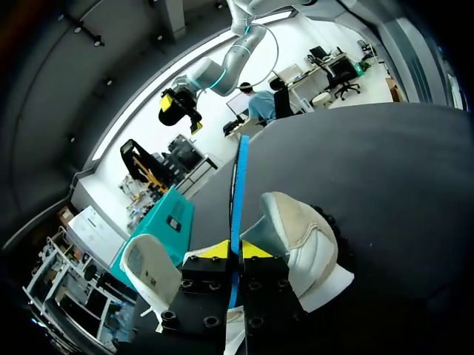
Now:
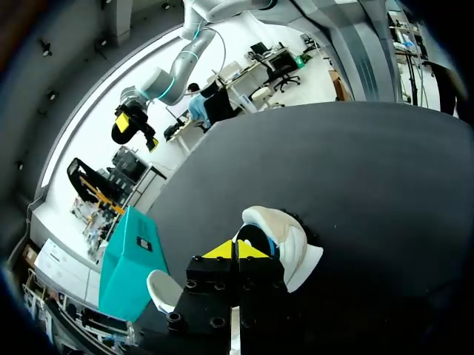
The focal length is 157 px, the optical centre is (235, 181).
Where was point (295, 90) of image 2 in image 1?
[355, 99]
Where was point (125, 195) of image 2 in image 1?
[176, 181]
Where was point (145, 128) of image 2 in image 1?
[192, 113]
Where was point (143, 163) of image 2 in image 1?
[199, 154]
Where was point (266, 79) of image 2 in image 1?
[327, 85]
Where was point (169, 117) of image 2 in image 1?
[230, 113]
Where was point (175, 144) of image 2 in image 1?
[234, 140]
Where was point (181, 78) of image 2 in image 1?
[233, 71]
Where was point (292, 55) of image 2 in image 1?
[351, 61]
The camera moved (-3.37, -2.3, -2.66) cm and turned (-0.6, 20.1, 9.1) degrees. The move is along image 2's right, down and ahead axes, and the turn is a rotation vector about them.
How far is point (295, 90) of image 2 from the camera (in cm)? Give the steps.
In image 1: (355, 99)
Lens distortion: too large to triangulate
Depth by eye ≈ 246.8 cm
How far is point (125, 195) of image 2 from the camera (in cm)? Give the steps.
In image 1: (176, 181)
Lens distortion: too large to triangulate
Depth by eye ≈ 218.1 cm
